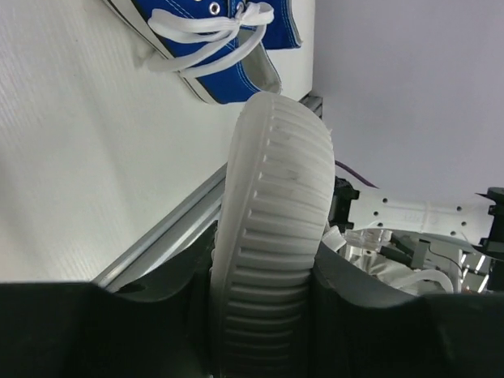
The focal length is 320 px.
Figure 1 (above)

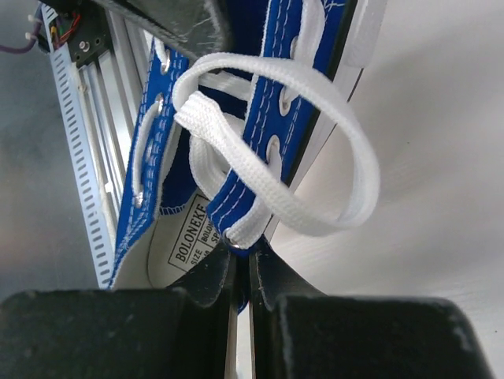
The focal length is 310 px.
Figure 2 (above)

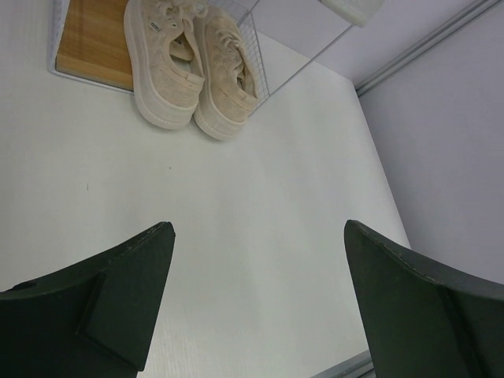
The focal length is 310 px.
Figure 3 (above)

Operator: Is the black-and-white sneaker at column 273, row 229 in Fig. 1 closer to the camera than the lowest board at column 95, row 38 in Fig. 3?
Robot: Yes.
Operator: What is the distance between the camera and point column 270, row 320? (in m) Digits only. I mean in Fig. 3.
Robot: 0.435
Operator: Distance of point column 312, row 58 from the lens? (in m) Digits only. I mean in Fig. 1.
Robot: 0.641
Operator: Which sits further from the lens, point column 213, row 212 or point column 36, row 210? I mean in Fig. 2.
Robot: point column 36, row 210
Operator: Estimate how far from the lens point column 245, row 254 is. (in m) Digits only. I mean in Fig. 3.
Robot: 0.451
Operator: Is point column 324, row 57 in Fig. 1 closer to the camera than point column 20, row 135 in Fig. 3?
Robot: No.
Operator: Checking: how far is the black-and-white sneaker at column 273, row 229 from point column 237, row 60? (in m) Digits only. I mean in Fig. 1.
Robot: 0.227
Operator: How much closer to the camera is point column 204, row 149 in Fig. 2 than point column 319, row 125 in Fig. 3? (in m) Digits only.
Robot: 0.621
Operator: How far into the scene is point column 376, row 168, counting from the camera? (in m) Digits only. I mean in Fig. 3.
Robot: 0.835
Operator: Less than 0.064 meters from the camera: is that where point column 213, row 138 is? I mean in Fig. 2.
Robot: No.
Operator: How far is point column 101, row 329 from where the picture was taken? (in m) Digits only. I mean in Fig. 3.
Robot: 0.082
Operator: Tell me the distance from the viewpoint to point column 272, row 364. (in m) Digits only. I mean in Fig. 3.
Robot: 0.412
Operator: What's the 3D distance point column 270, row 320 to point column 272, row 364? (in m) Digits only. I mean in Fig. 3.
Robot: 0.054
